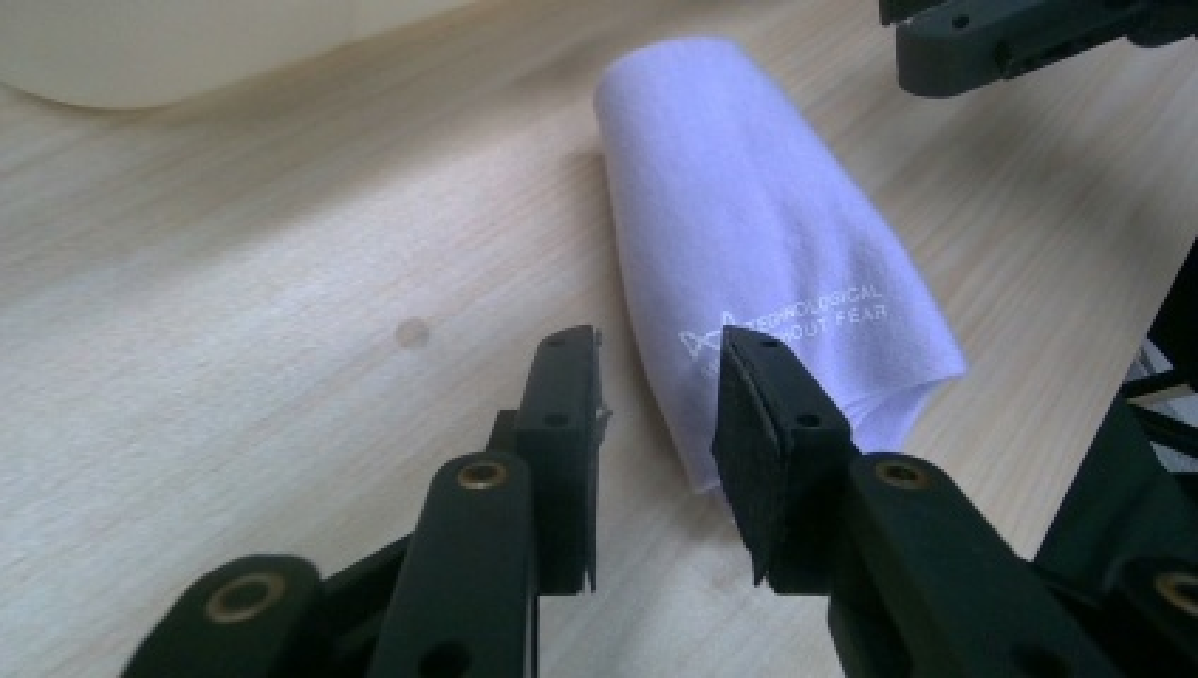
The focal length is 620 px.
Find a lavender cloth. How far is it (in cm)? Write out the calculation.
Position in the image: (758, 244)
Edge pixels: (630, 306), (870, 207)
Apparent span = √((870 - 630)² + (306 - 207)²) = 260 px
True span ≈ 5.0 cm
Distance from the camera = focal length × true span / apparent span = 620 × 5.0 / 260 = 11.9 cm
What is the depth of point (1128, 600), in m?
0.055
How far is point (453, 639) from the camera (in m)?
0.048
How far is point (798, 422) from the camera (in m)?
0.074
